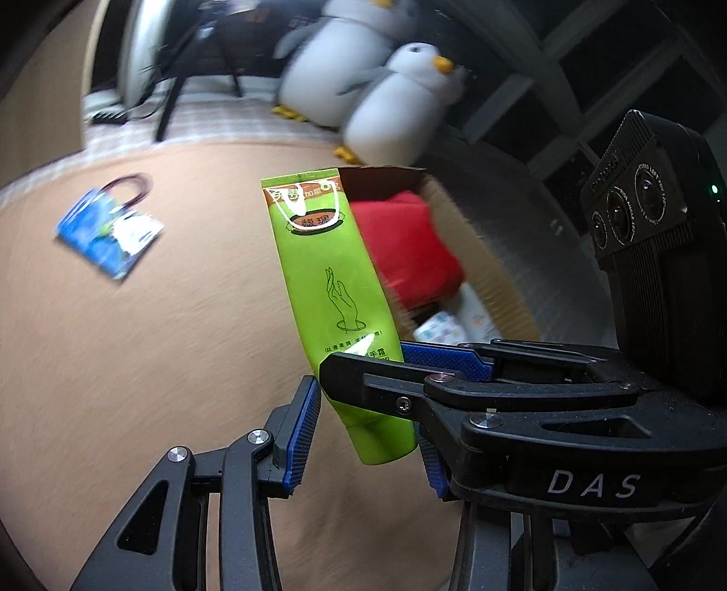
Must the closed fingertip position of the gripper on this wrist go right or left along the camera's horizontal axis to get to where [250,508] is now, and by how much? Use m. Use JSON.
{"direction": "left", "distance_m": 0.026}

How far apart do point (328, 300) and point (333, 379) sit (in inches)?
1.37

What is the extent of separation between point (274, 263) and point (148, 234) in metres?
0.119

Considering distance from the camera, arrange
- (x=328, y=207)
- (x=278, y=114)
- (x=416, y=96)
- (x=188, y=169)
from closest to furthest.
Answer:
1. (x=328, y=207)
2. (x=188, y=169)
3. (x=416, y=96)
4. (x=278, y=114)

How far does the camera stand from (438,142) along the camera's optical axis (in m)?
0.594

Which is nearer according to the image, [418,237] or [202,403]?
[202,403]

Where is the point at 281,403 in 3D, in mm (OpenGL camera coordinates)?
(-58, -65, -182)

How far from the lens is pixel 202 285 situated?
18.8 cm

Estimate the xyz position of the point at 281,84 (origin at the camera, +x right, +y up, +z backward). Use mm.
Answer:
(-128, 345, -311)

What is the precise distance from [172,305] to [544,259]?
0.743m

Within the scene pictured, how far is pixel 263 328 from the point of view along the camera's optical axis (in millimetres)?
200

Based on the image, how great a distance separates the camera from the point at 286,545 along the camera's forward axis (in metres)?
0.134

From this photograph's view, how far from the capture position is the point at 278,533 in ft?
0.447

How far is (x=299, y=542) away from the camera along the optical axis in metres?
0.139

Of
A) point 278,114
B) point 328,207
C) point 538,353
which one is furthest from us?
point 278,114

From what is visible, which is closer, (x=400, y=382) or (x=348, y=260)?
(x=400, y=382)

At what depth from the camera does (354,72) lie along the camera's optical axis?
0.884 ft

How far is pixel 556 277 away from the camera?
60.0 centimetres

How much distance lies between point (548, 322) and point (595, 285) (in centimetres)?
80.3

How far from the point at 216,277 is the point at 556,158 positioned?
61.28 inches

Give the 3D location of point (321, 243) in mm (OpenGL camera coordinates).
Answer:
(-20, 30, -123)

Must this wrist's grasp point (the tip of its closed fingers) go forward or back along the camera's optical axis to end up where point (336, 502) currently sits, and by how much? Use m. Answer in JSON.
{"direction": "forward", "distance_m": 0.034}

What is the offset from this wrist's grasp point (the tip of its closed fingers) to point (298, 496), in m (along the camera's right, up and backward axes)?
(-0.045, -0.091, -0.026)

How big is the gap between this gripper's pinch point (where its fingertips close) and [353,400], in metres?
0.037

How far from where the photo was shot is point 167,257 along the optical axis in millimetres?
181

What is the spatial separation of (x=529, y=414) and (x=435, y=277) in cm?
18.9

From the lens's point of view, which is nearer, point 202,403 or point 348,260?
point 348,260
